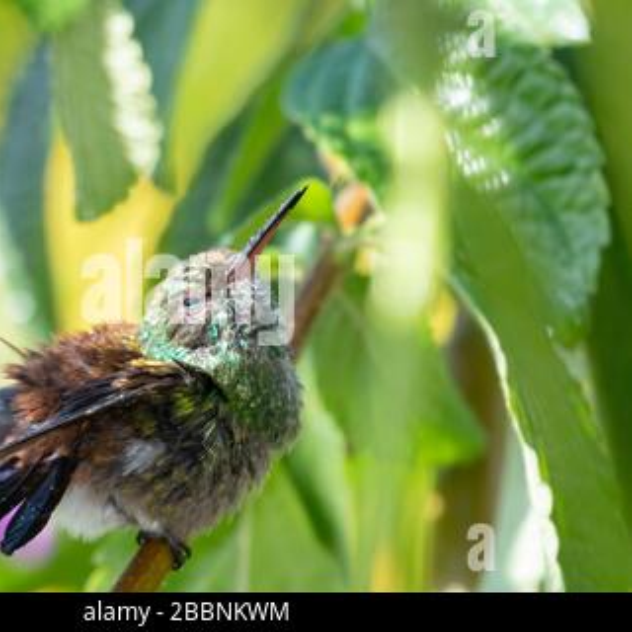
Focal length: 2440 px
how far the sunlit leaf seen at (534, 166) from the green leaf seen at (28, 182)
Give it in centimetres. Around 9.7 cm.
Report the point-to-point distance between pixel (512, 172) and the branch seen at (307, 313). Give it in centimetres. Around 4.6 cm.
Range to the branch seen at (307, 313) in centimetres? Around 35.4 cm.
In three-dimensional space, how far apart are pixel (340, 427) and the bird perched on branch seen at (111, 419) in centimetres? Around 5.4 cm.
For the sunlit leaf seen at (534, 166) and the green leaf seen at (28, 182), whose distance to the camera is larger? The green leaf.
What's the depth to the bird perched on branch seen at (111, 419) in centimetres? Around 32.5 cm.
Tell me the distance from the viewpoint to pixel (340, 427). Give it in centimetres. Around 36.7 cm.
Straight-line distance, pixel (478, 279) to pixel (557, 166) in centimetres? Around 3.1 cm.
